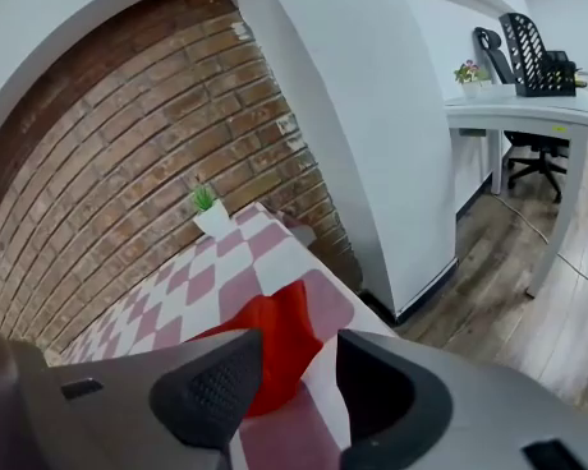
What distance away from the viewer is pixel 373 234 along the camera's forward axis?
1.773 ft

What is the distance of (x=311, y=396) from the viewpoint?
0.359ft

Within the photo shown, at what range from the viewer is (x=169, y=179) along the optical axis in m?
0.459

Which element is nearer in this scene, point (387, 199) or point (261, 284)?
point (261, 284)

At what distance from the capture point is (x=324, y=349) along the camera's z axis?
0.135 metres

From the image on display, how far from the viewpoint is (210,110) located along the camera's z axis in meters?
0.437

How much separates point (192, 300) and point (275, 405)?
0.752 ft

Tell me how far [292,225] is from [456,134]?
95.6 cm

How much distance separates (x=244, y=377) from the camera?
0.087 m

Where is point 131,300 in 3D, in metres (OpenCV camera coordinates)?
(-0.449, 0.178, 0.427)

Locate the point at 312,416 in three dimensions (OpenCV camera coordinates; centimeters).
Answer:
(1.1, 11.9, 9.8)

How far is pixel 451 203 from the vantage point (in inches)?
24.02

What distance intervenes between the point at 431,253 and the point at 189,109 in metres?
0.936

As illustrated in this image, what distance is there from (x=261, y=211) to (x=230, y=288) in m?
0.237

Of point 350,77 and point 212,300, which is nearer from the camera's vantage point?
point 212,300

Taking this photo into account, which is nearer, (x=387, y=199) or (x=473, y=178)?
(x=387, y=199)

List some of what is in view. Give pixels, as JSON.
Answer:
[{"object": "red cuff", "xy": [278, 344]}, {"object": "desk", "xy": [524, 107]}]

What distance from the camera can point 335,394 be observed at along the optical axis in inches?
4.11
